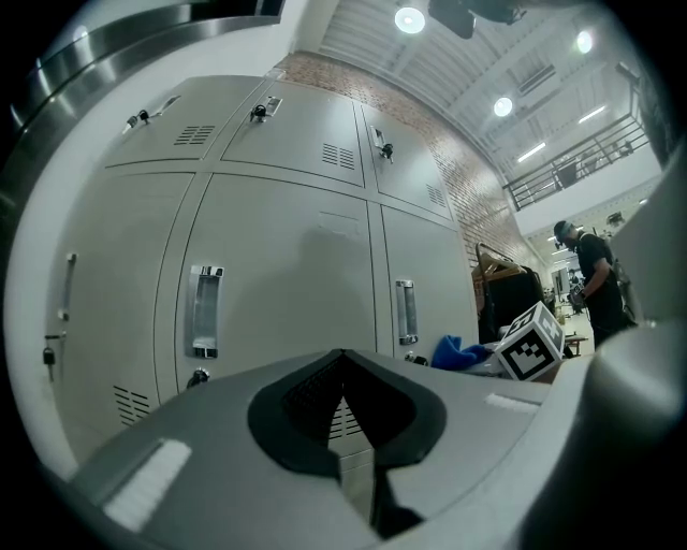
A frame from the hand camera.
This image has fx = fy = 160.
In camera coordinates, the surface at [381, 148] has a depth of 357 millimeters.
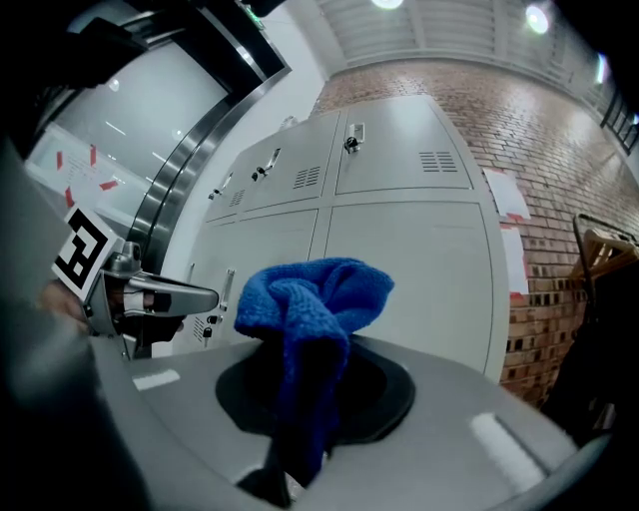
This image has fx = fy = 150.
In camera coordinates, the surface at [416, 337] has a depth of 162 millimeters.
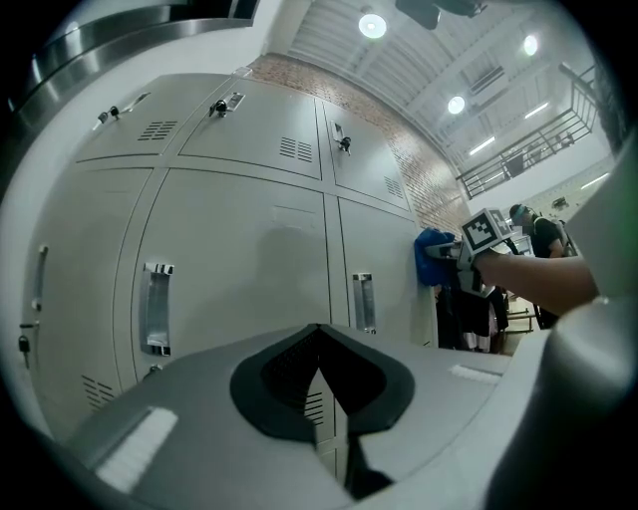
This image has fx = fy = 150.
In camera coordinates, the cabinet at [240, 250] has a depth of 181 millimeters.
